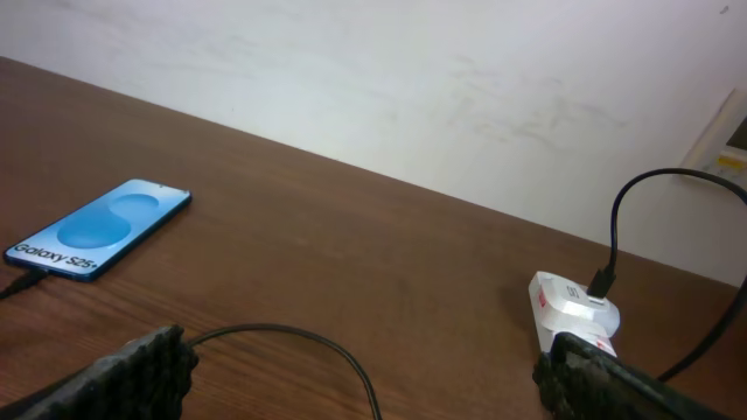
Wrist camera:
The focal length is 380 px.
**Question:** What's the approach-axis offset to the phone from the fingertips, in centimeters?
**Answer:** Approximately 21.2 centimetres

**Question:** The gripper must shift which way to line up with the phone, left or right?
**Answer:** Left

